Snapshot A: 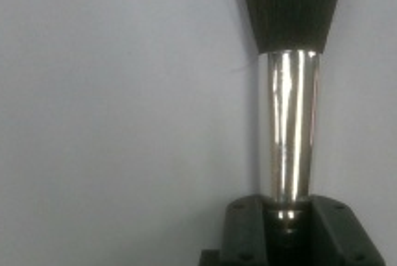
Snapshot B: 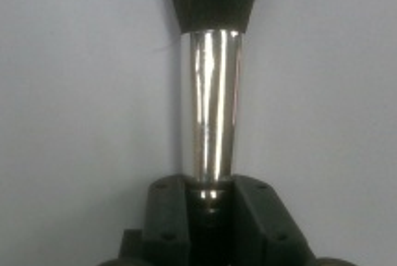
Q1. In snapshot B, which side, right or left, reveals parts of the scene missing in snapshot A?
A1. right

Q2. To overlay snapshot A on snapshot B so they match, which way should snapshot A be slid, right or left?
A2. left

